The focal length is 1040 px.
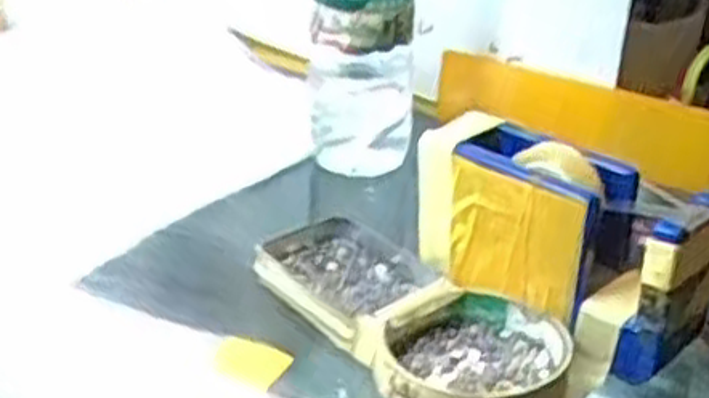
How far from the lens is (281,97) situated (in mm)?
798

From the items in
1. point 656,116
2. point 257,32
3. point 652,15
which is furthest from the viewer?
point 257,32

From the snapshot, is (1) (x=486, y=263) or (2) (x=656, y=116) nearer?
(1) (x=486, y=263)

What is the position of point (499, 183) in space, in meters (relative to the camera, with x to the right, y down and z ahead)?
(0.066, -0.007, 0.477)

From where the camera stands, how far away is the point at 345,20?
59.4cm

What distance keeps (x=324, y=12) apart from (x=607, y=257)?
0.730 ft

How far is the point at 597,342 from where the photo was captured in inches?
18.36

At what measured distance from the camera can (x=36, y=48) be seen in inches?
31.45

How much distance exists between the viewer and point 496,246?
1.605 feet

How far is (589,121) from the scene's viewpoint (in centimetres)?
68.8

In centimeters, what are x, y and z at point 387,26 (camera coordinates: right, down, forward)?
(1.9, -9.9, 60.3)

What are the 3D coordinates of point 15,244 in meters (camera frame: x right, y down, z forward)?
(-0.274, 0.037, 0.837)

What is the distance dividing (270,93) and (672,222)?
1.415 ft

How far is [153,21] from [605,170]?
1.443ft

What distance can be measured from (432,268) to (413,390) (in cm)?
10.2

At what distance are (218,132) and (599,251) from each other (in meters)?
0.404

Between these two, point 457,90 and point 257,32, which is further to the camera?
point 257,32

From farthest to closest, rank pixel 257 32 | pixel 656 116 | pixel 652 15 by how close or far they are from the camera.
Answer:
1. pixel 257 32
2. pixel 652 15
3. pixel 656 116

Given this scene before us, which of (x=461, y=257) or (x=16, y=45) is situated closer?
(x=461, y=257)

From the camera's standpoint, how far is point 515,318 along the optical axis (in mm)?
490

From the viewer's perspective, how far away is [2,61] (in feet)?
2.610

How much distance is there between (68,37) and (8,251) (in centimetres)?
18.1

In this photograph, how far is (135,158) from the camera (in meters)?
0.829
